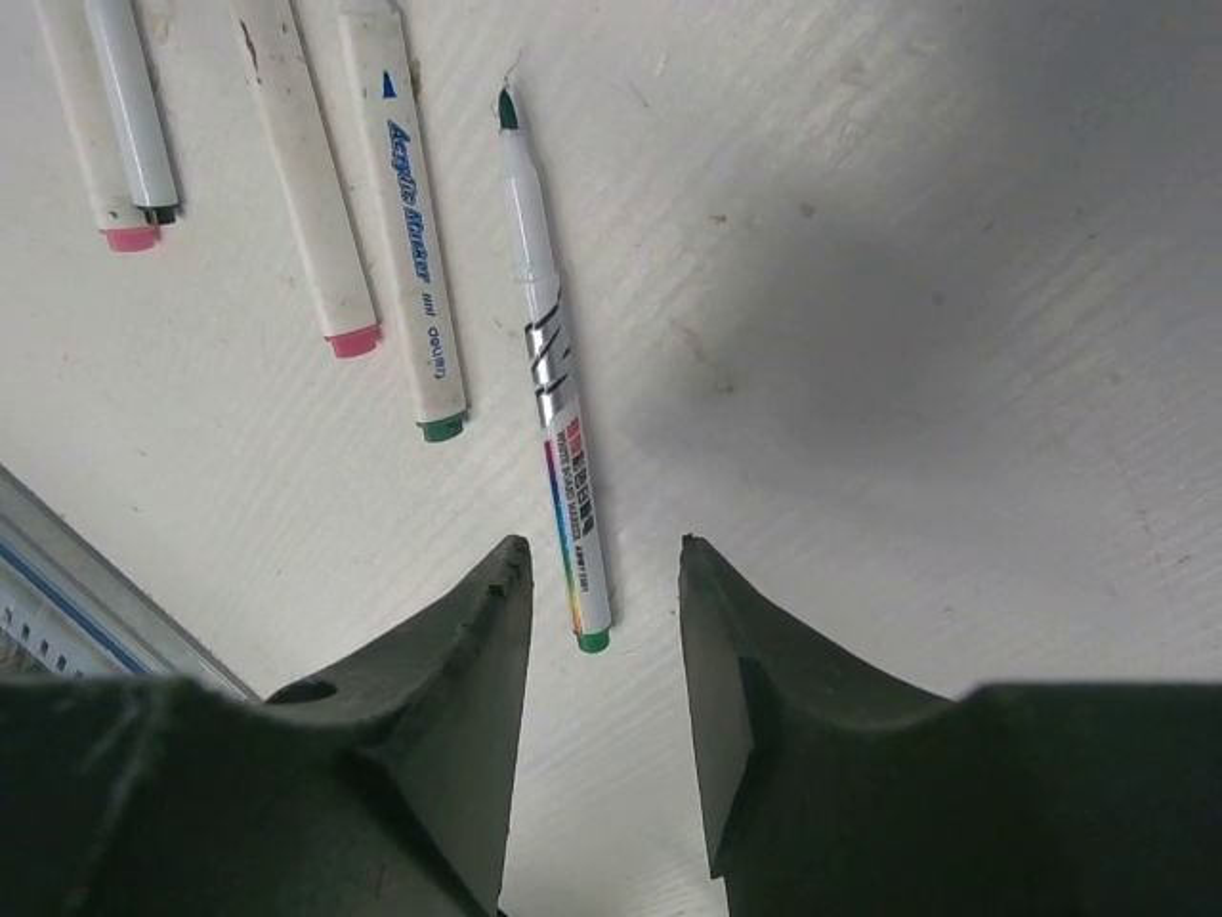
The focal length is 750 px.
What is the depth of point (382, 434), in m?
0.203
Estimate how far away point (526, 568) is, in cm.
13.1
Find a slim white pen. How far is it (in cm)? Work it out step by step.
Pixel: (371, 29)
Endpoints: (379, 223), (431, 214)
Apparent size = sqrt((431 - 379)^2 + (223 - 214)^2) = 53 px
Actual size: about 1.1 cm
Distance from the camera = focal length * actual size / apparent size = 750 * 1.1 / 53 = 15.6 cm
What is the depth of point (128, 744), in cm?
3.3
